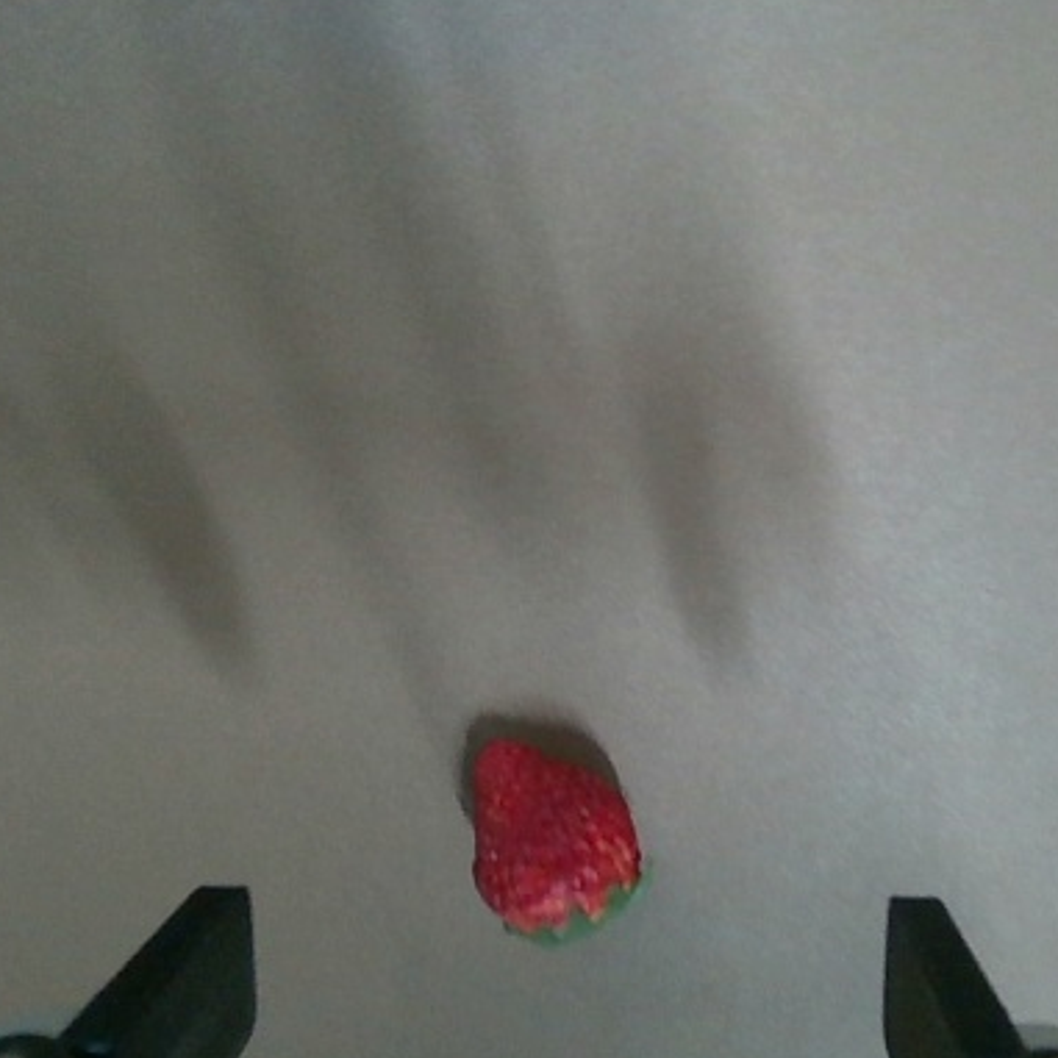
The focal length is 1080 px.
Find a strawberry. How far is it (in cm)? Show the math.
Pixel: (559, 859)
Edge pixels: (553, 760), (559, 941)
Span in the image = sqrt((559 - 553)^2 + (941 - 760)^2) = 181 px
Real span: about 3.2 cm
Depth = focal length * real span / span in the image = 1080 * 3.2 / 181 = 19.1 cm
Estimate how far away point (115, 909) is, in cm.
21.4
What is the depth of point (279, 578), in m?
0.20
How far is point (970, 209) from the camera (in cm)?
18.0
